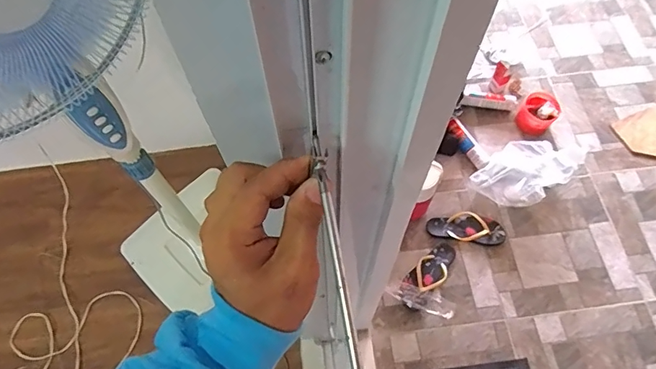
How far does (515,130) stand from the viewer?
5.090ft

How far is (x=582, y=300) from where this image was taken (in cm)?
130.7

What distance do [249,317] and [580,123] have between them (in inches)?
65.00

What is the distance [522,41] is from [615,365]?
1.18 meters

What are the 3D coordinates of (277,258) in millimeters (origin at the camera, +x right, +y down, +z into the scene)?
(-30, 44, 268)

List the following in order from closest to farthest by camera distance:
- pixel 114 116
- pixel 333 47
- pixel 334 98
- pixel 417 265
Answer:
pixel 333 47 → pixel 334 98 → pixel 114 116 → pixel 417 265

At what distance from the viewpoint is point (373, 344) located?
1.23 m

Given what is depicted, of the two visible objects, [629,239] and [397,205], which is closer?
[397,205]

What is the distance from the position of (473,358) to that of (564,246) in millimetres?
452

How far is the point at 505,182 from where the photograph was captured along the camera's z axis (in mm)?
1414

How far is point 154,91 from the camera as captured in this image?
1185mm

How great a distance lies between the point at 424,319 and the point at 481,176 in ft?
1.55

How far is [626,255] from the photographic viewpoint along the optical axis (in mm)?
1359

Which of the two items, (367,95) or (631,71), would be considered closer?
(367,95)

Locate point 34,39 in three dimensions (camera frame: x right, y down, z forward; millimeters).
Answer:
(-317, -156, 490)

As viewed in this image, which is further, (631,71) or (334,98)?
(631,71)

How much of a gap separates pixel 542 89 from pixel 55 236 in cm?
172.7

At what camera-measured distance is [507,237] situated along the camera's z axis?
137.7 centimetres

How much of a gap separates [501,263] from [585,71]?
0.88 m

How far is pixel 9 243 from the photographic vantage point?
1.42 m

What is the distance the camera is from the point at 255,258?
0.26m

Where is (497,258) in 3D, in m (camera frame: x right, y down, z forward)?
(0.500, 0.219, 1.342)

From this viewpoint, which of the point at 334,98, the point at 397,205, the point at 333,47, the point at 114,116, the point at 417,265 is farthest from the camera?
the point at 417,265
